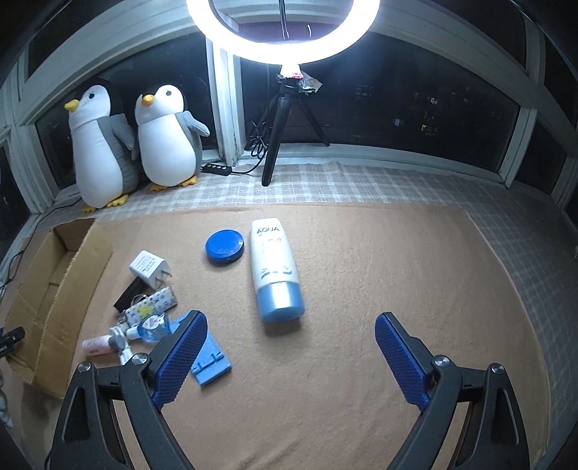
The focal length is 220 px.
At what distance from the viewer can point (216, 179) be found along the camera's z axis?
402 mm

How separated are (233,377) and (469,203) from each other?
1.810 ft

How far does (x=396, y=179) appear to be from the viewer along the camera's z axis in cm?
41.4

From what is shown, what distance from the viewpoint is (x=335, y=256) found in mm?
272

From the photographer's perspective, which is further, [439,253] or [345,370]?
[439,253]

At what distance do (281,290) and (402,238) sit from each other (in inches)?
7.77

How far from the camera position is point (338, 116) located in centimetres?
42.3

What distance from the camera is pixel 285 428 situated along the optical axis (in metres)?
0.146

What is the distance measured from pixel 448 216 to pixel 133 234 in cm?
55.3

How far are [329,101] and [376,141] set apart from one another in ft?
0.502

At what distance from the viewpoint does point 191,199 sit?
1.180 ft

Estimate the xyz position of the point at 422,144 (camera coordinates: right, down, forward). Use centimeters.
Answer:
(34.5, -28.1, 46.1)

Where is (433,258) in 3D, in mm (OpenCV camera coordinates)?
(202, 10, 269)

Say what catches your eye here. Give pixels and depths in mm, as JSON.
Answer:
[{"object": "white charger plug", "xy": [148, 268], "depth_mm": 228}, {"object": "round blue tin", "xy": [224, 246], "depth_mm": 265}, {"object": "tripod", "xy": [285, 109], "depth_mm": 314}, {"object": "patterned case", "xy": [152, 307], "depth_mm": 206}, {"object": "blue cap", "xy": [280, 302], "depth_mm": 202}, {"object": "blue phone stand", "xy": [210, 362], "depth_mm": 180}]

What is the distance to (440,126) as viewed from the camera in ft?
1.364

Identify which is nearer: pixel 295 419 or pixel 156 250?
pixel 295 419

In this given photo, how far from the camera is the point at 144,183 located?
414mm
